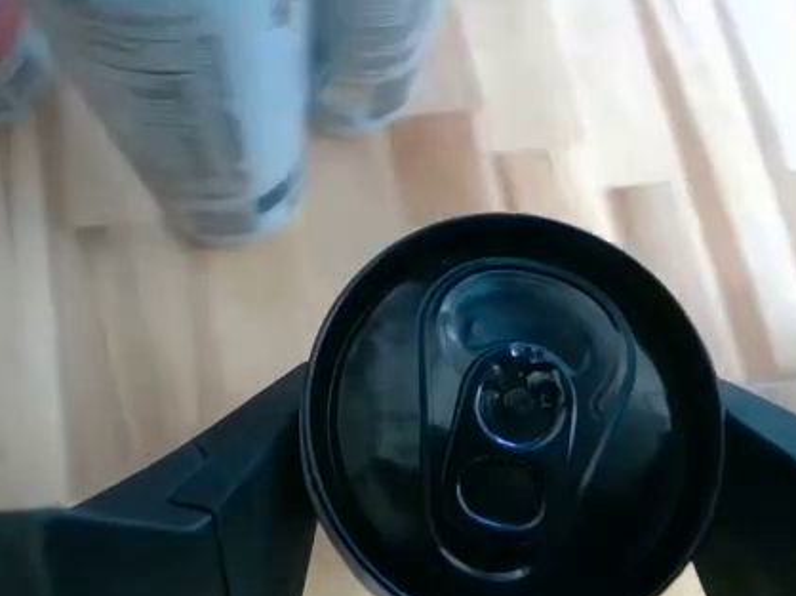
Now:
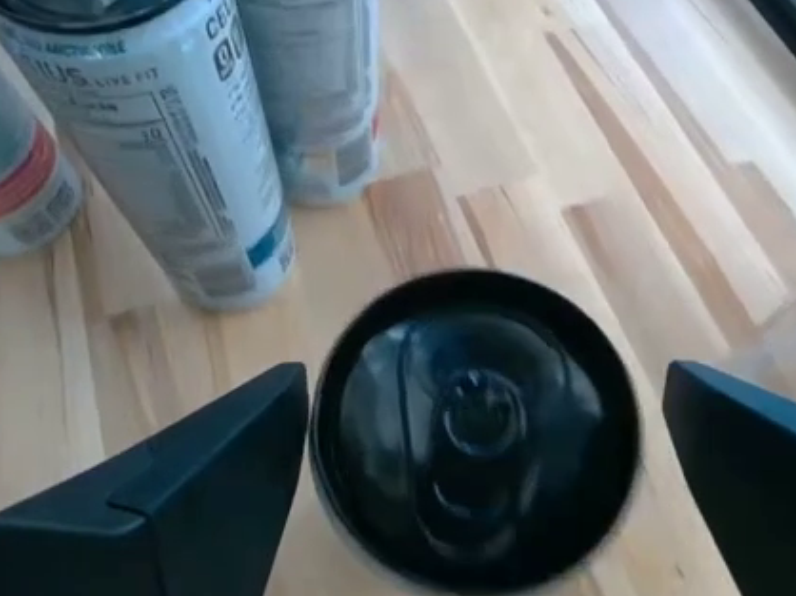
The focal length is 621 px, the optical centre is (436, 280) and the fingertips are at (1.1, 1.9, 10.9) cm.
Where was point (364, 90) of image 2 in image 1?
[424, 24]
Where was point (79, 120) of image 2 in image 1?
[81, 55]
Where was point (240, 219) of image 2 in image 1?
[258, 172]
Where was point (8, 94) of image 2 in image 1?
out of view
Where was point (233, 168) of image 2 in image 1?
[264, 122]
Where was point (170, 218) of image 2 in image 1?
[177, 163]
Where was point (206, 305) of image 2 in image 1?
[194, 238]
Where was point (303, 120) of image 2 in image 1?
[347, 45]
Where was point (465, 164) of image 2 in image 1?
[510, 116]
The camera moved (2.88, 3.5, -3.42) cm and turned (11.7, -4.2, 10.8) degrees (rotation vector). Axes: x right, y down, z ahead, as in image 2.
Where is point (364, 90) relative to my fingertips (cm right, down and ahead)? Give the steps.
In image 1: (424, 24)
Lens distortion: small
Without the rotation = (424, 24) rotated by (-11.7, 4.2, -10.8) degrees = (435, 164)
Parallax in y = 164 - 90 = 74 px
Pixels from centre = 164 - 280 = -116 px
Depth = (focal length * move down - pixels from centre * move ahead) / parallax = (621 * 3.5 - (-116) * (-3.42)) / 74 = (2173.5 - 396.72) / 74 = 1776.78 / 74 = 24.0 cm
Right of the camera = (x - centre x) * depth / focal length = (364 - 436) * 24.0 / 621 = -2.8 cm
Down from the camera = (y - centre y) * depth / focal length = (90 - 280) * 24.0 / 621 = -7.3 cm
Offset = (right, down, depth) - fingertips = (-2.8, -7.3, 24.0) - (1.1, 1.9, 10.9) = (-3.9, -9.2, 13.1) cm
Between the fingers? no
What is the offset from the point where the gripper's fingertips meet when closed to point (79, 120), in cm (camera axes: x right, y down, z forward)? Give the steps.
In image 1: (81, 55)
Lens distortion: small
Without the rotation = (81, 55) rotated by (-11.7, 4.2, -10.8) degrees = (130, 255)
Parallax in y = 255 - 120 = 135 px
Pixels from centre = 255 - 280 = -25 px
Depth = (focal length * move down - pixels from centre * move ahead) / parallax = (621 * 3.5 - (-25) * (-3.42)) / 135 = (2173.5 - 85.5) / 135 = 2088 / 135 = 15.5 cm
Right of the camera ≈ -9.1 cm
Down from the camera ≈ -4.0 cm
Offset = (right, down, depth) - fingertips = (-9.1, -4.0, 15.5) - (1.1, 1.9, 10.9) = (-10.2, -5.9, 4.6) cm
Between the fingers? no
